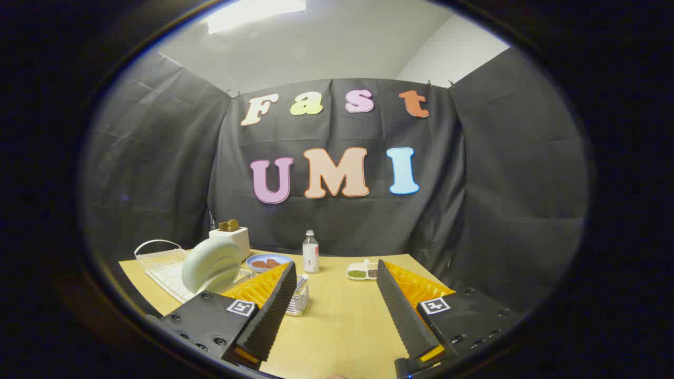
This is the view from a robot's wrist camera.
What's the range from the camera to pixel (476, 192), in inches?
Pixel (476, 192) sits about 29.8 inches away.
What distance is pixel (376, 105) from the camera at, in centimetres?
Its depth is about 97.5 centimetres.
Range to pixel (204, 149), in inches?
Depth: 35.0 inches.
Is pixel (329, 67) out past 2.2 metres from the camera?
No.
